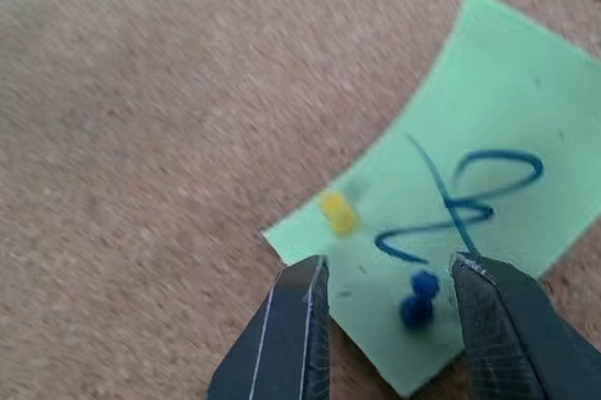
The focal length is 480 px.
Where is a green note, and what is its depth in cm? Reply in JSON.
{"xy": [544, 125], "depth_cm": 12.1}
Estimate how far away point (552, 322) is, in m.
0.069
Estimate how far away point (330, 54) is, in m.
0.149
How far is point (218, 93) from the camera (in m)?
0.146
